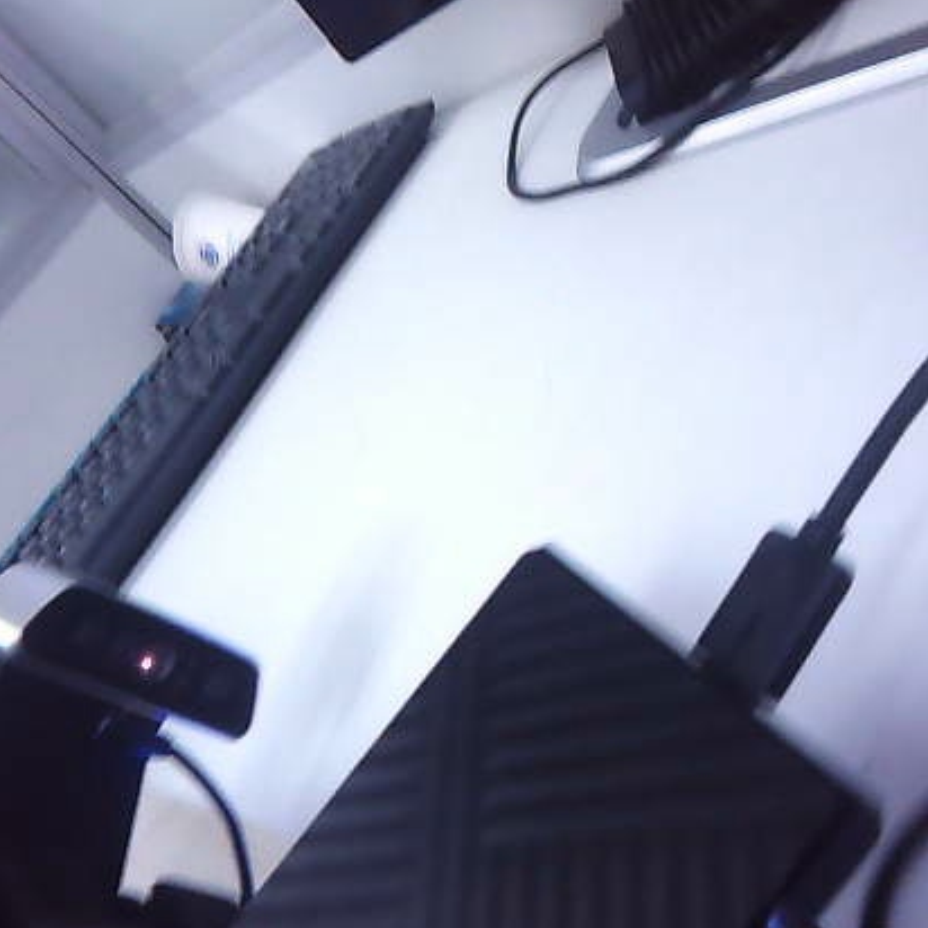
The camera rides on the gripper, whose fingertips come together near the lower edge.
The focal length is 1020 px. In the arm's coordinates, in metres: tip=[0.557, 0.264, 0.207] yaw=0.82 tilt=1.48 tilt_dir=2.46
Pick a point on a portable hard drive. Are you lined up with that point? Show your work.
Portable hard drive: at (575, 861)
Going straight down, the gripper lands: below the image
Error right in the image: about -0.013 m
Error up in the image: about 0.044 m
Image right, in the arm's axes = (cos(yaw), sin(yaw)) = (cos(0.82), sin(0.82)) = (0.682, 0.731)
Image up, in the arm's axes = (-sin(yaw), cos(yaw)) = (-0.731, 0.682)
Move = error right * image right + error up * image up = -0.013 * (0.682, 0.731) + 0.044 * (-0.731, 0.682) = (-0.041, 0.021) m
Target = tip + move = (0.557, 0.264) + (-0.041, 0.021) = (0.516, 0.285) m
Distance to move = sqrt((-0.041)^2 + 0.021^2) = 0.046 m
Lined up (within 0.02 m)? 0.046 >= 0.02, so no
